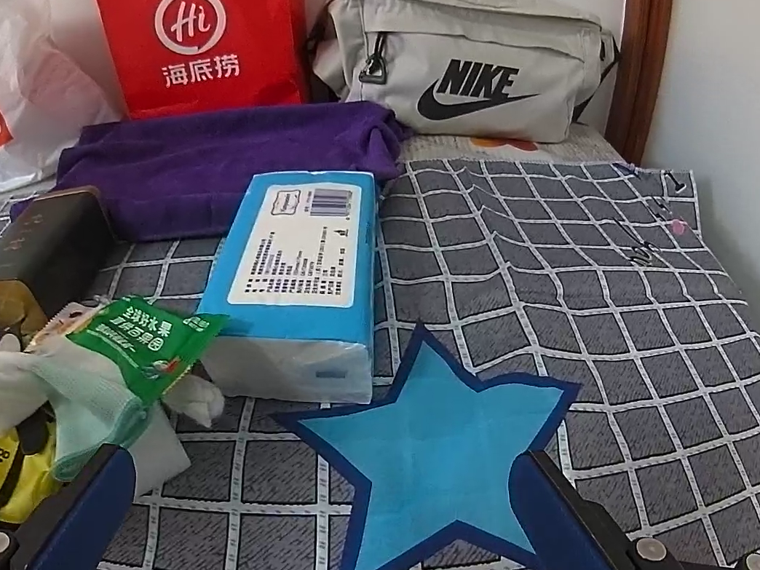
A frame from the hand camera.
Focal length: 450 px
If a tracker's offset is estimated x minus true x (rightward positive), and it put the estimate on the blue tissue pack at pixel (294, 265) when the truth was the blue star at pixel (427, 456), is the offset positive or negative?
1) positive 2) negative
2
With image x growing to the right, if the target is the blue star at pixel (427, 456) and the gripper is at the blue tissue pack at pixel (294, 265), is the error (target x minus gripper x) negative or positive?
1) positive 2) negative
1
